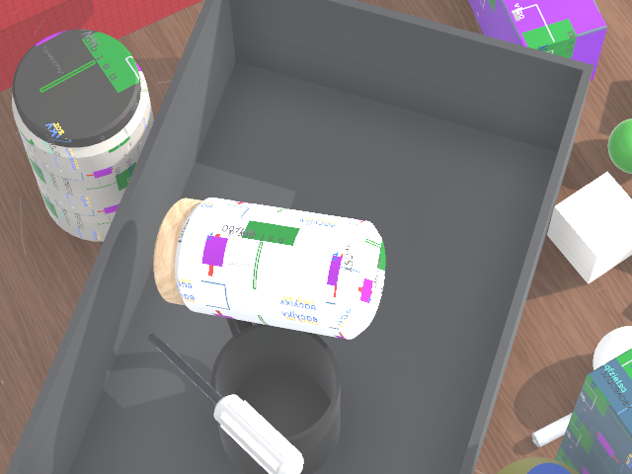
What's the 3D distance the block at [593, 227] to the jar at [271, 266]?
Answer:
24.9 cm
Report the depth value at the mug at [281, 389].
Answer:
114.3 cm
Distance between the mug at [281, 389] and pixel [430, 443] please
Answer:
10.5 cm
